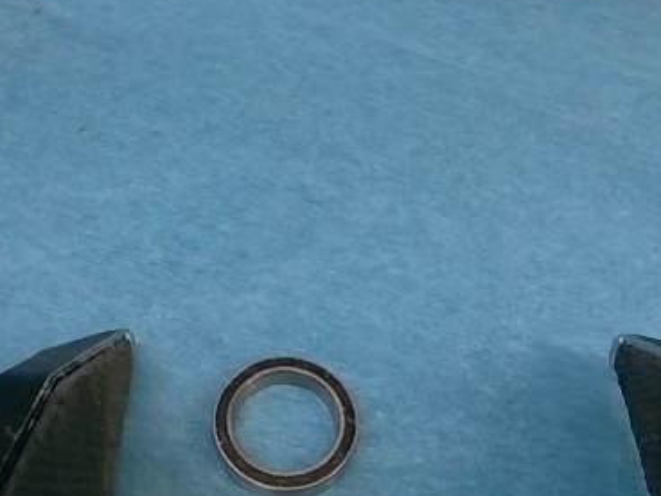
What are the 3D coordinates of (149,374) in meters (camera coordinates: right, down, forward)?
(-0.026, 0.018, 0.100)

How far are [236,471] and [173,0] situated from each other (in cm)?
10.8

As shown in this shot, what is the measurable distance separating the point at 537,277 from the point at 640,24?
0.273 feet

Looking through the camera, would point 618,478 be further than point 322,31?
No

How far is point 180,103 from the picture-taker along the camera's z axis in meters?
0.141

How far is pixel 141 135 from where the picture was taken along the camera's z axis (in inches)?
5.32

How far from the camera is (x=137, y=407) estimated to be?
0.095 metres

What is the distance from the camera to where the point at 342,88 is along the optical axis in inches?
5.84

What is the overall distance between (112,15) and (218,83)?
3.1cm

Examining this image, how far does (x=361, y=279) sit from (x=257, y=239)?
0.019m

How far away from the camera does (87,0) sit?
0.513 feet

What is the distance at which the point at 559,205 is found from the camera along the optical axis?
13.6cm

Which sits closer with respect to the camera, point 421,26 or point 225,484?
point 225,484

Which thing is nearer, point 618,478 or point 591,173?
point 618,478

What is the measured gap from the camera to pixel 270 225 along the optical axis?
126mm

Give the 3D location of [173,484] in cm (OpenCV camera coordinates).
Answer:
(-2.2, 3.3, 9.7)

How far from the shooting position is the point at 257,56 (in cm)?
15.2

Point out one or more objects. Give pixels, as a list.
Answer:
- small ring [286, 425]
